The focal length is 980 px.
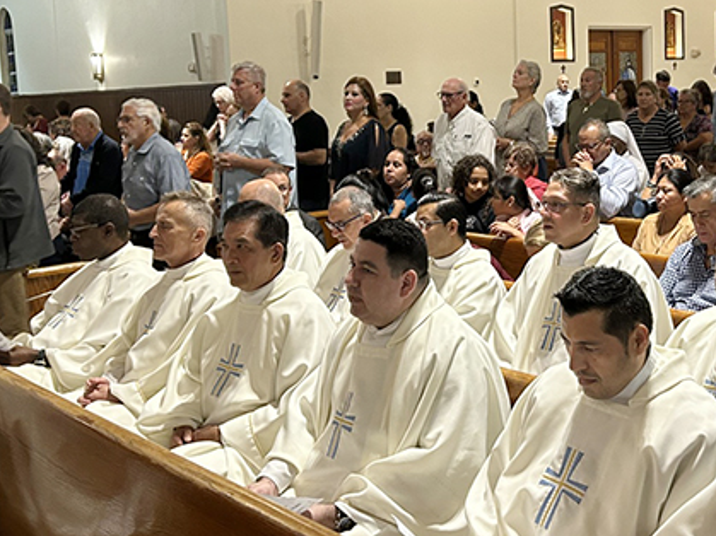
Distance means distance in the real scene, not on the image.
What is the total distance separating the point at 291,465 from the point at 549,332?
4.80ft

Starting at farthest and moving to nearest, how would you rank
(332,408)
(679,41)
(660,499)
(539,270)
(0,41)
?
1. (0,41)
2. (679,41)
3. (539,270)
4. (332,408)
5. (660,499)

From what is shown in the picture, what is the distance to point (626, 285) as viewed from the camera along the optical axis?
6.84 ft

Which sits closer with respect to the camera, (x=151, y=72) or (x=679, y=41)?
(x=151, y=72)

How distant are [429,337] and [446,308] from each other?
14 centimetres

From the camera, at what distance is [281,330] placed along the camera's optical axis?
348cm

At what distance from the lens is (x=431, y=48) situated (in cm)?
1156

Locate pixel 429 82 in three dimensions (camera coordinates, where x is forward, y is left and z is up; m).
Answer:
(11.63, -0.86, 2.22)

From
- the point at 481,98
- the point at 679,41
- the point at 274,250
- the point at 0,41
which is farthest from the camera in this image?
the point at 0,41

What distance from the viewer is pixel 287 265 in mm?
5043

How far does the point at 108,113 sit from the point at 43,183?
229 inches

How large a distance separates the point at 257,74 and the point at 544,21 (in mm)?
7846

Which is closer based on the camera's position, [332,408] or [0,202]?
[332,408]

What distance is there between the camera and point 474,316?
14.5ft

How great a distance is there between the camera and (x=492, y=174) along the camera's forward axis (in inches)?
236

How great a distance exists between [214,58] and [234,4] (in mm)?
638

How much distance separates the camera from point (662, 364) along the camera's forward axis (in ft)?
7.55

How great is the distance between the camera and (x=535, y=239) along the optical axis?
16.9ft

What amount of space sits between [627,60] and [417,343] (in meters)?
12.8

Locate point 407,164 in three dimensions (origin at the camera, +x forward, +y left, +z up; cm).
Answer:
(662, -34, 70)

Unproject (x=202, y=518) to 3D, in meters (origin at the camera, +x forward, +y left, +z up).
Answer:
(2.14, 0.33, -0.53)

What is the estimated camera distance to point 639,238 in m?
5.27

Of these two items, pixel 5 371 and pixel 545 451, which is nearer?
pixel 545 451
